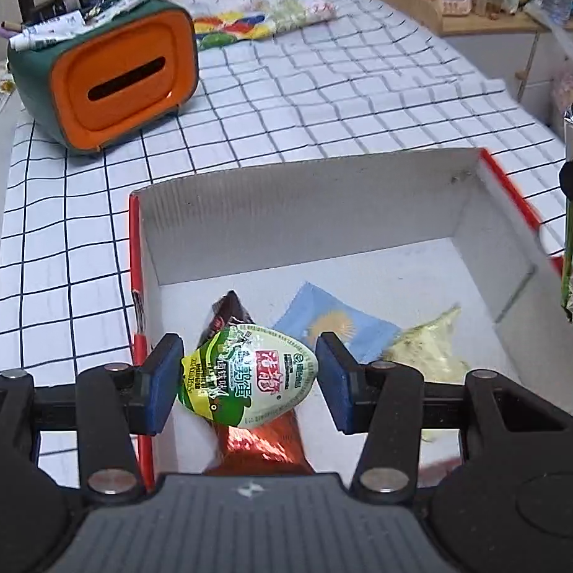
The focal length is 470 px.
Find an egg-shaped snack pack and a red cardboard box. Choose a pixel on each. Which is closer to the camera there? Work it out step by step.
Egg-shaped snack pack: at (248, 377), depth ≈ 14.1 cm
Red cardboard box: at (490, 218), depth ≈ 33.7 cm
Compare the depths: 14.1 < 33.7
Closer: egg-shaped snack pack
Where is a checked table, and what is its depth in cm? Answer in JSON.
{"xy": [316, 94], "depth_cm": 57.9}
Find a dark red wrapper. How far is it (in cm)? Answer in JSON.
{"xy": [261, 441], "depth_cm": 24.6}
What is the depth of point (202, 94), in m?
0.59
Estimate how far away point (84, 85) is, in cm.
44.3
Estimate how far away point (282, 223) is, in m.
0.36
